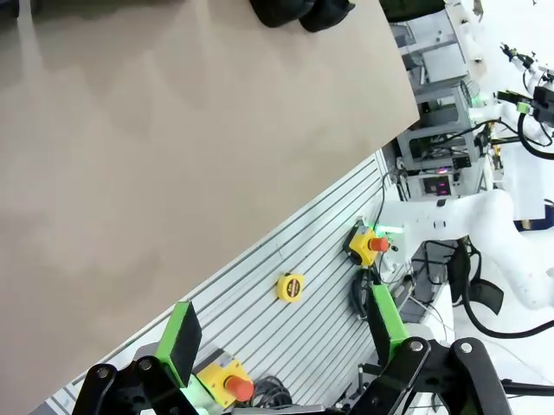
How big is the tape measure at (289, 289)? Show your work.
True size ≈ 5.9 cm
Opposite edges: (289, 302), (291, 274)
Apparent size = √((291 − 289)² + (302 − 274)²) = 28 px
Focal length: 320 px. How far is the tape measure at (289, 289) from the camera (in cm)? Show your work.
Depth = focal length × true size ÷ apparent size = 320 × 5.9 ÷ 28 = 67.4 cm
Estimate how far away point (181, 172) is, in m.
0.36
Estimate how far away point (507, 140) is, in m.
2.23
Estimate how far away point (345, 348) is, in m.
0.82
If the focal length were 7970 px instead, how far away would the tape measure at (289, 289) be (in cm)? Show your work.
Depth = focal length × true size ÷ apparent size = 7970 × 5.9 ÷ 28 = 1679.4 cm
